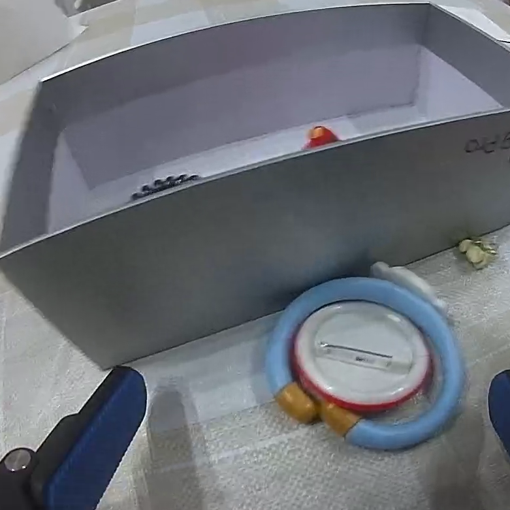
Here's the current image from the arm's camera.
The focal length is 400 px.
Pulling the round badge at column 360, row 356 to centre it in the picture: is the trailing edge its left or right side? -> right
Does the right side of the frame lie nearer to the grey box at column 450, row 129 than the left side does? -> yes
